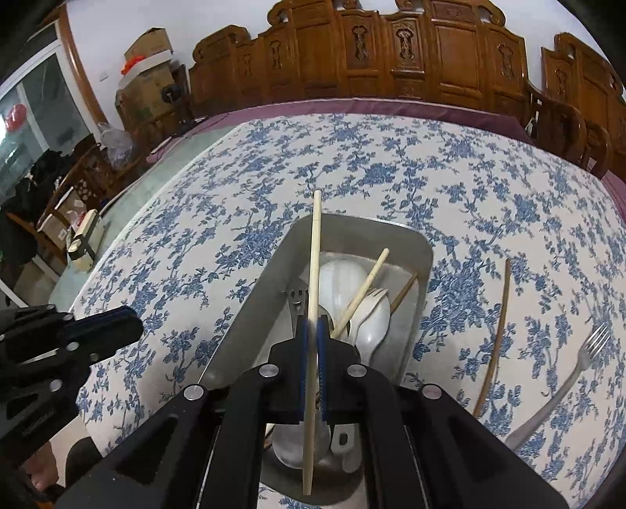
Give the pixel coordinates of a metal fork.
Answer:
(563, 387)

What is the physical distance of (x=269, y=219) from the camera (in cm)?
31.2

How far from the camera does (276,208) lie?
32.1 cm

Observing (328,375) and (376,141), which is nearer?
(328,375)

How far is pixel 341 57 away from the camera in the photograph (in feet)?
2.816

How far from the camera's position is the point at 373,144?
0.387 metres

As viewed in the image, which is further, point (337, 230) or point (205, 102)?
point (205, 102)

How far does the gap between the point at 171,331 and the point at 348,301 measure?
201 mm

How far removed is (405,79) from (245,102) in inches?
38.61

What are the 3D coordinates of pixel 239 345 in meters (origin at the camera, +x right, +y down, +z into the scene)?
(-0.056, 0.064, 0.175)

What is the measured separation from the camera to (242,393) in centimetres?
6.7

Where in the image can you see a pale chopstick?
(315, 250)

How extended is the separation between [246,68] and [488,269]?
1609 millimetres

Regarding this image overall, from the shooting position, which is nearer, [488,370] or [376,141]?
[488,370]

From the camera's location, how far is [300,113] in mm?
917

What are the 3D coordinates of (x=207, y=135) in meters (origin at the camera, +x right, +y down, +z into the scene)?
(-0.348, -0.428, 0.667)

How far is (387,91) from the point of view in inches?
34.79

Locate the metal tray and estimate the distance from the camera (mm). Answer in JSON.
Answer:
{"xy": [254, 309], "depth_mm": 185}

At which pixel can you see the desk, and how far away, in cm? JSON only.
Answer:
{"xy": [449, 165], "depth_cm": 31.5}

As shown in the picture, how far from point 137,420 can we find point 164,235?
0.294 m

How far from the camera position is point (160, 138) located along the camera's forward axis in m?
1.273

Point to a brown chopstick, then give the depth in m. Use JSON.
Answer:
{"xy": [499, 338], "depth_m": 0.157}
